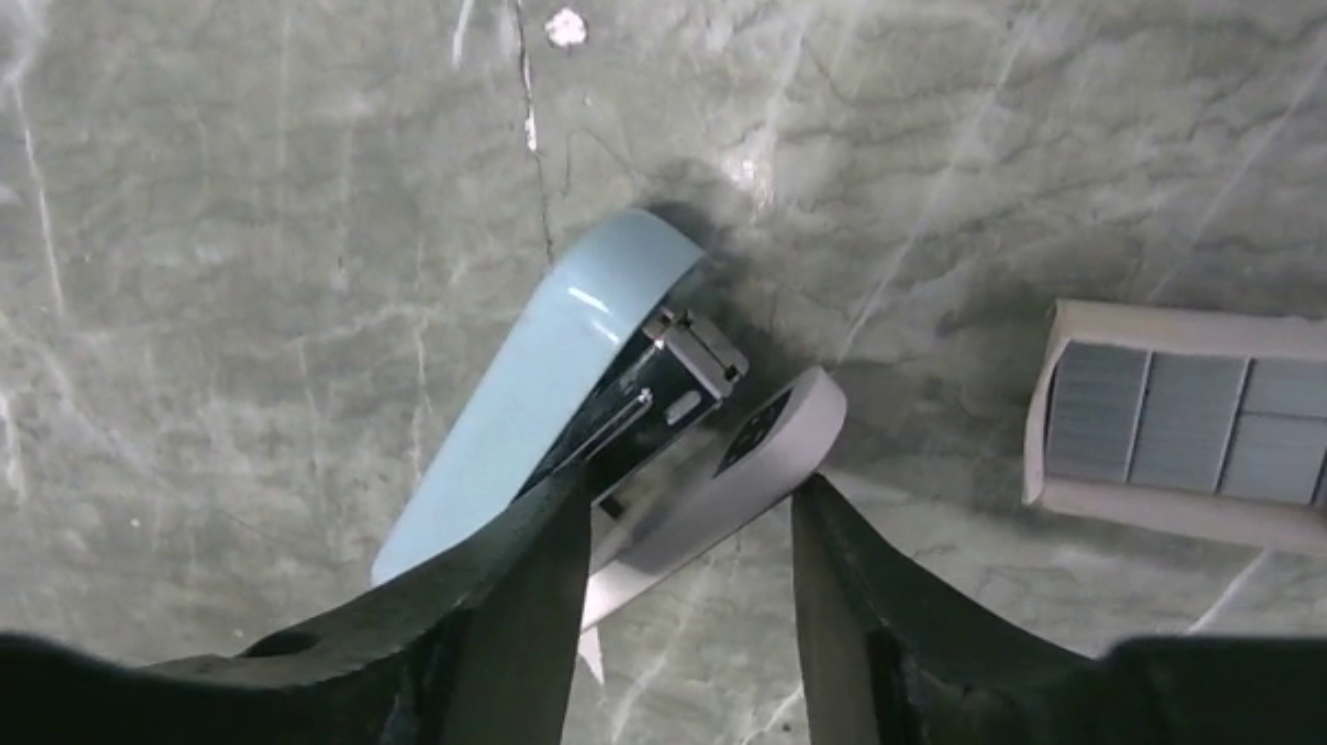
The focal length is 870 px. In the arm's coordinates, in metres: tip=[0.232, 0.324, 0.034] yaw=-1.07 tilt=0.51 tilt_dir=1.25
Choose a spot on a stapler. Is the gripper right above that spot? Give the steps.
Stapler: pixel (607, 368)
Spot straight below the gripper: (687, 482)
Offset right in the picture ≈ -0.009 m
Offset up in the picture ≈ 0.025 m
Picture right, in the arm's axes = (cos(yaw), sin(yaw)) = (cos(-1.07), sin(-1.07)) = (0.480, -0.877)
Picture up, in the arm's axes = (-sin(yaw), cos(yaw)) = (0.877, 0.480)
Move = offset right × picture right + offset up × picture up = -0.009 × (0.480, -0.877) + 0.025 × (0.877, 0.480) = (0.018, 0.020) m
Target = tip + move = (0.232, 0.324) + (0.018, 0.020) = (0.250, 0.344) m
Length of the move = √(0.018² + 0.020²) = 0.027 m
Lined up (within 0.02 m)? 0.027 ≥ 0.02, so no
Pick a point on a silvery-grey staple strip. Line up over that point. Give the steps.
Silvery-grey staple strip: pixel (1095, 396)
Spot straight below the gripper: (687, 482)
Offset right in the picture ≈ 0.061 m
Offset up in the picture ≈ 0.022 m
Picture right, in the arm's axes = (cos(yaw), sin(yaw)) = (cos(-1.07), sin(-1.07)) = (0.480, -0.877)
Picture up, in the arm's axes = (-sin(yaw), cos(yaw)) = (0.877, 0.480)
Move = offset right × picture right + offset up × picture up = 0.061 × (0.480, -0.877) + 0.022 × (0.877, 0.480) = (0.049, -0.043) m
Target = tip + move = (0.232, 0.324) + (0.049, -0.043) = (0.281, 0.281) m
Length of the move = √(0.049² + (-0.043)²) = 0.065 m
Lined up to begin with (within 0.02 m)? 0.065 ≥ 0.02, so no
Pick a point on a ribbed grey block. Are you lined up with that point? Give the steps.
Ribbed grey block: pixel (1290, 390)
Spot straight below the gripper: (687, 482)
Offset right in the picture ≈ 0.086 m
Offset up in the picture ≈ 0.028 m
Picture right, in the arm's axes = (cos(yaw), sin(yaw)) = (cos(-1.07), sin(-1.07)) = (0.480, -0.877)
Picture up, in the arm's axes = (-sin(yaw), cos(yaw)) = (0.877, 0.480)
Move = offset right × picture right + offset up × picture up = 0.086 × (0.480, -0.877) + 0.028 × (0.877, 0.480) = (0.066, -0.062) m
Target = tip + move = (0.232, 0.324) + (0.066, -0.062) = (0.298, 0.262) m
Length of the move = √(0.066² + (-0.062)²) = 0.091 m
Lined up (within 0.02 m)? 0.091 ≥ 0.02, so no
